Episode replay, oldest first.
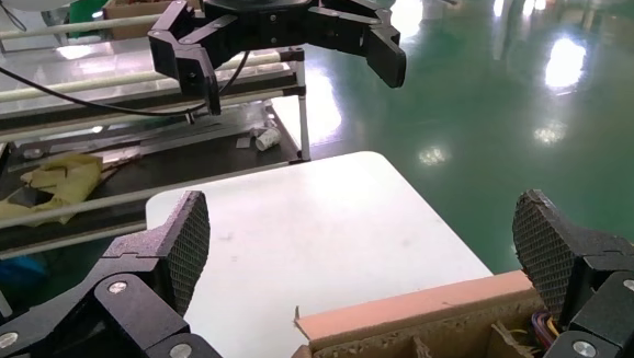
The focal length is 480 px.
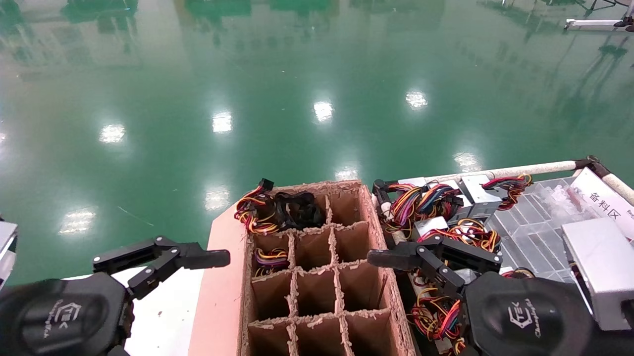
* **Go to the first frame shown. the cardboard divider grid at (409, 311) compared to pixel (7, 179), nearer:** the cardboard divider grid at (409, 311)
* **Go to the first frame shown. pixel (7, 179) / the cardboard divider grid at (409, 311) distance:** 235.1 cm
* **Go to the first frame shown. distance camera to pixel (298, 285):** 83.2 cm
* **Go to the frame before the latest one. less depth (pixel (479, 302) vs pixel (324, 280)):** pixel (479, 302)
